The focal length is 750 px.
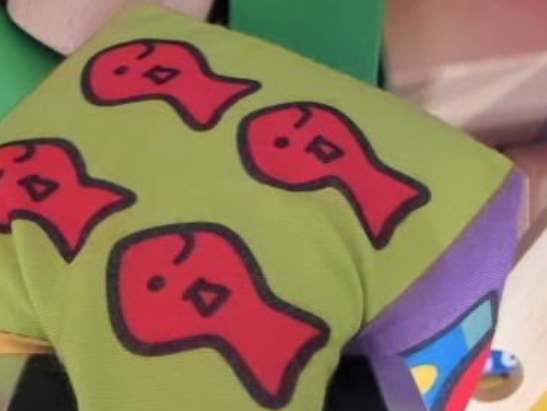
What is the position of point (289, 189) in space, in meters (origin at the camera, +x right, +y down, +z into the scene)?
(0.002, -0.002, 0.109)

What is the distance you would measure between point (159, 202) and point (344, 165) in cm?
2.8

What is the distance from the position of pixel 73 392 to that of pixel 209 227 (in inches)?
1.09

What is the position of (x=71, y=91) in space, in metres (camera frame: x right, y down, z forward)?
(-0.034, -0.019, 0.124)

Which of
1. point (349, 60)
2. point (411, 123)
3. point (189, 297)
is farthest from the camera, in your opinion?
point (349, 60)

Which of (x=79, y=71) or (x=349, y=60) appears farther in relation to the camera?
(x=349, y=60)

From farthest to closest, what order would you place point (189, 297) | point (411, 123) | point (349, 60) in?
1. point (349, 60)
2. point (411, 123)
3. point (189, 297)

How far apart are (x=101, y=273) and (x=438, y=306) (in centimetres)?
4.9

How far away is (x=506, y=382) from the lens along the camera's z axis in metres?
0.179

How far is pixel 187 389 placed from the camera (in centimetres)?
9.0

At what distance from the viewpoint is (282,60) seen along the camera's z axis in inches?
5.08

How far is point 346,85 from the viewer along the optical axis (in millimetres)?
126

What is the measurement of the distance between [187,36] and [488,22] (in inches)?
3.16

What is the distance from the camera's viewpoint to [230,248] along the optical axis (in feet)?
0.334

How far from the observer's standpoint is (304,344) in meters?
0.095

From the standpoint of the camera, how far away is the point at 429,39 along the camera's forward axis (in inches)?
6.97

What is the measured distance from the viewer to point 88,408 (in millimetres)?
89

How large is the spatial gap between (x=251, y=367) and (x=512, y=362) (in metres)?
0.102

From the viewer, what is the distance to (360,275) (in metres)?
0.105

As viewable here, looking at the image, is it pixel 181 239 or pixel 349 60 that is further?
pixel 349 60

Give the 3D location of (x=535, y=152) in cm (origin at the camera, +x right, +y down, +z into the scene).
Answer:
(6.9, -1.4, 20.2)

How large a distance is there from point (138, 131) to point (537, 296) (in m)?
0.096

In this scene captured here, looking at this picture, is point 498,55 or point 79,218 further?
point 498,55
